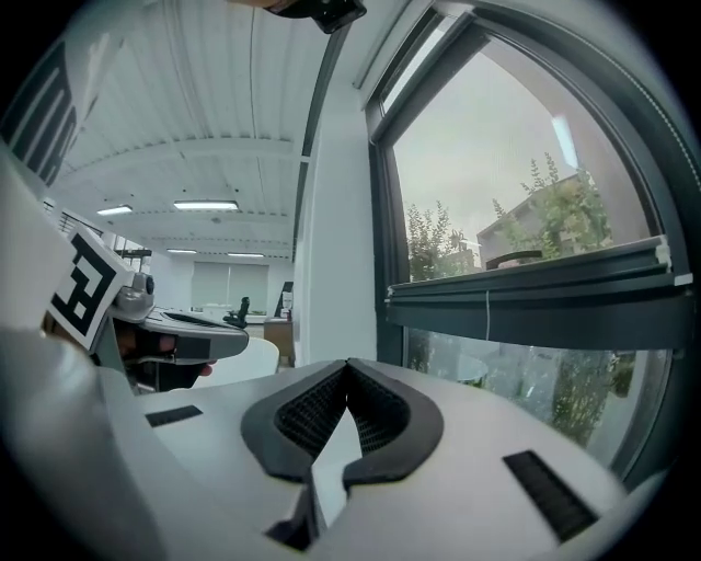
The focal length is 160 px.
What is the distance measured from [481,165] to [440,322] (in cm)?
41.3

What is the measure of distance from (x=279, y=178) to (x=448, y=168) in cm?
254.3

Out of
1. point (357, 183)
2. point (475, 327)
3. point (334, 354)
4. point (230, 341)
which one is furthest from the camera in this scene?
point (357, 183)

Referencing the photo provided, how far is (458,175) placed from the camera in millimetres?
373

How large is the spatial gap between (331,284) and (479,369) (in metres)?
0.514

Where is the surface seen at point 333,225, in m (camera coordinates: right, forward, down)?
(-0.051, 0.567, -0.189)

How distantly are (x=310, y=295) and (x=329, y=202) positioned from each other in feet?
1.120

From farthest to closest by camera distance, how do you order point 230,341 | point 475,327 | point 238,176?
point 238,176
point 475,327
point 230,341

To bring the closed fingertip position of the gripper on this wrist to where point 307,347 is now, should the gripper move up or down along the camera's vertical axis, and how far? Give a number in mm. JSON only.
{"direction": "down", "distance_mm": 166}

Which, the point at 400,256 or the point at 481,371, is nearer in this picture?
the point at 481,371

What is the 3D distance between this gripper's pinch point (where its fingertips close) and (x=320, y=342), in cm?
42.8

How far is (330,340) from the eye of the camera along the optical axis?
1.681 ft

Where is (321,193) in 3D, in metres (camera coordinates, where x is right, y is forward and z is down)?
(-0.098, 0.567, -0.314)

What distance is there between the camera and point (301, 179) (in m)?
2.112

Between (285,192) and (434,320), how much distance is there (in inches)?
117.73

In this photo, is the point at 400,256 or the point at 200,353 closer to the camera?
the point at 200,353

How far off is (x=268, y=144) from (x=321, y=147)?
157.1cm

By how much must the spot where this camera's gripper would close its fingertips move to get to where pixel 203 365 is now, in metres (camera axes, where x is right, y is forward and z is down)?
(-0.130, 0.010, 0.029)

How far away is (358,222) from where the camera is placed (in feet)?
1.984

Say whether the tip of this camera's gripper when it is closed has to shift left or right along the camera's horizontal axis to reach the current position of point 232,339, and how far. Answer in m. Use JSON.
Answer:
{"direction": "left", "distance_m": 0.102}

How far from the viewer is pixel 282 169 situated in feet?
6.630

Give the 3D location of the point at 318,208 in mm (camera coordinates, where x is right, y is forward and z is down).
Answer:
(-105, 555, -247)

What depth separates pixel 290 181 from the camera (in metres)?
2.299

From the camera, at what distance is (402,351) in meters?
0.599

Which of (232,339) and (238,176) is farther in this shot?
(238,176)

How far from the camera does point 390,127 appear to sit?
57.3 centimetres

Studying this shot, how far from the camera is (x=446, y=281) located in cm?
35.4
